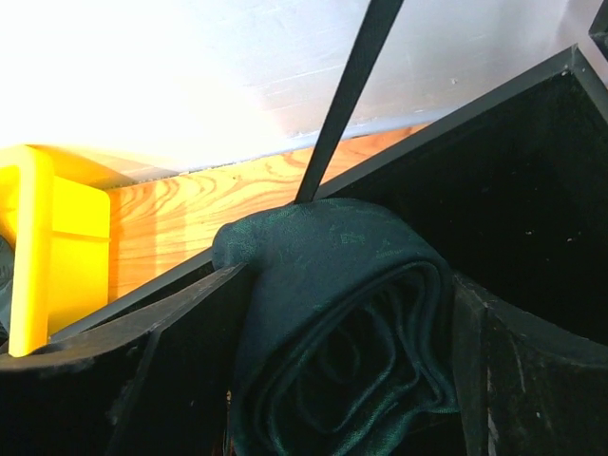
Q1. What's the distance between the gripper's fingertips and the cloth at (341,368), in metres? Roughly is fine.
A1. roughly 0.04 m

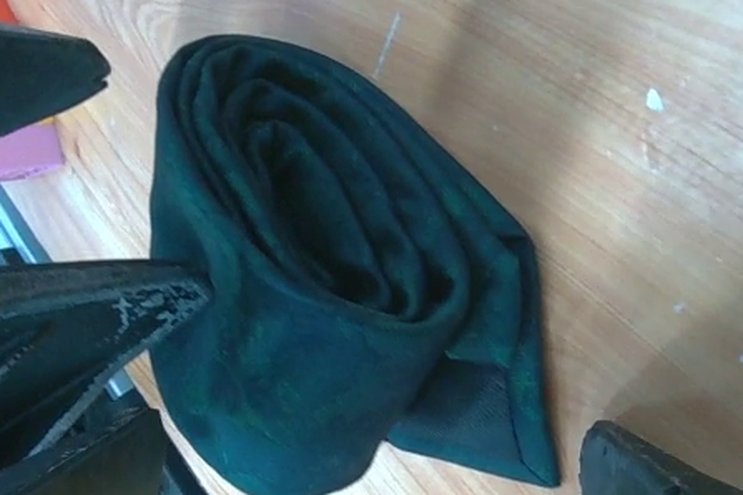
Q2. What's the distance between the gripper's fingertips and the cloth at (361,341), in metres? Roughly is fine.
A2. roughly 0.02 m

